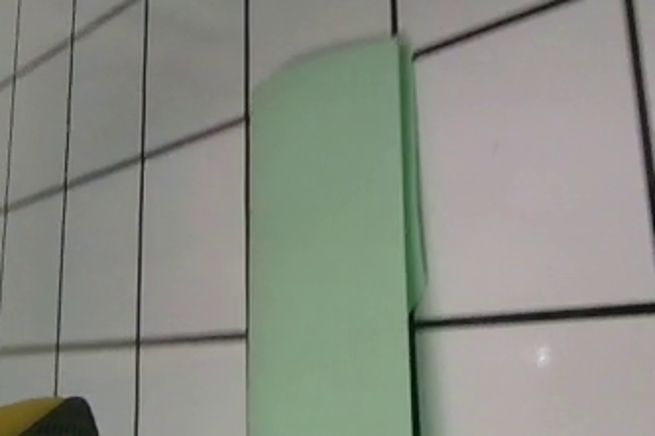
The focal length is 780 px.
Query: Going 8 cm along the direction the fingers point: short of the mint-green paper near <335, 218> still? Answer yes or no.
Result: yes
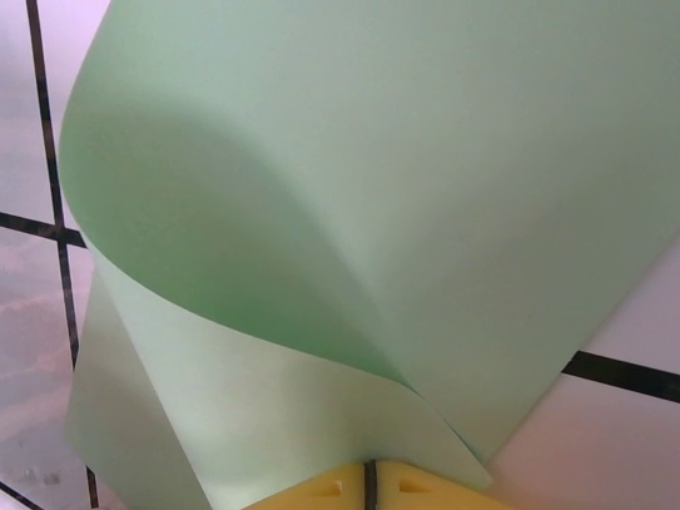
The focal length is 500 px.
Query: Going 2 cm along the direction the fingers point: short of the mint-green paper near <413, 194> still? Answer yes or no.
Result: no
